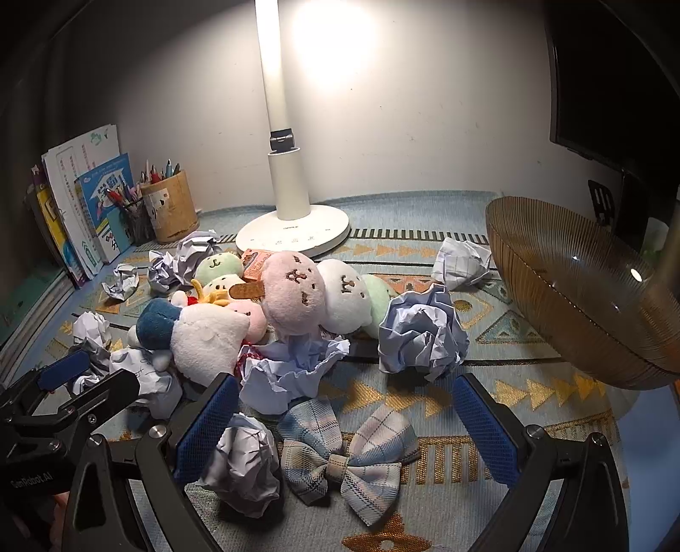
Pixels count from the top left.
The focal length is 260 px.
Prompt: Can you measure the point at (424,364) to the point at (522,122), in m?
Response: Roughly 0.408 meters.

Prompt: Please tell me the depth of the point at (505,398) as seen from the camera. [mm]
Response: Roughly 149 millimeters.

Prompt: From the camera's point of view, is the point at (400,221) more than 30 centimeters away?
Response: Yes.

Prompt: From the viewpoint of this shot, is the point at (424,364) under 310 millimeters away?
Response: Yes.

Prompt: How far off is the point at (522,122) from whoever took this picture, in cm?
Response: Roughly 26.1 centimeters.

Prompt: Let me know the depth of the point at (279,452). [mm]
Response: Roughly 138 millimeters.

